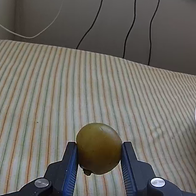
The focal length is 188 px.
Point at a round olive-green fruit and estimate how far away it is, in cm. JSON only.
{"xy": [98, 152], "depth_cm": 10.8}
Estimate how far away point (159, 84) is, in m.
0.337
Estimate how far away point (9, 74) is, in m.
0.256
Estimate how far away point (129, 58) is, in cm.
53.6
